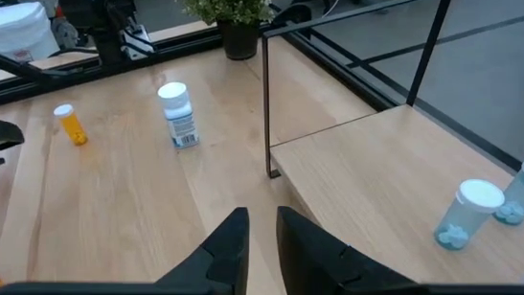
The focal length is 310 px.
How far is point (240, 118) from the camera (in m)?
0.490
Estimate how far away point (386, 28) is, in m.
2.569
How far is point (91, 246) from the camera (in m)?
0.349
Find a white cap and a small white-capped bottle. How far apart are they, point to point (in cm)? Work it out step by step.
White cap: pixel (480, 193), depth ≈ 21.5 cm
Small white-capped bottle: pixel (173, 95), depth ≈ 40.2 cm
Gap in the image plane ≈ 27.3 cm
Depth gap = 40.2 - 21.5 = 18.7 cm
Straight-line distance = sqrt(gap in the image plane^2 + depth gap^2) = sqrt(27.3^2 + 18.7^2) = 33.1 cm
